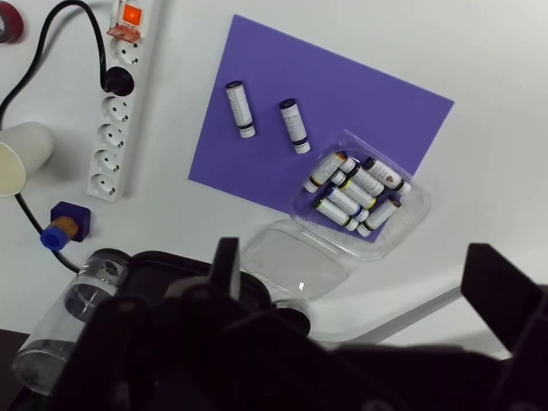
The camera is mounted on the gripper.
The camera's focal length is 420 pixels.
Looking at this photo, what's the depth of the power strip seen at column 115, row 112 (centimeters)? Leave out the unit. 60.3
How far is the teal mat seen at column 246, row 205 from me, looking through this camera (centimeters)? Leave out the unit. Teal mat not found.
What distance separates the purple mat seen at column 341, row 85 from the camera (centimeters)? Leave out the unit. 58.6
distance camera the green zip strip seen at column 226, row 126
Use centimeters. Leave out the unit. Not in frame.
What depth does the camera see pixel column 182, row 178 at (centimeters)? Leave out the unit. 67.5
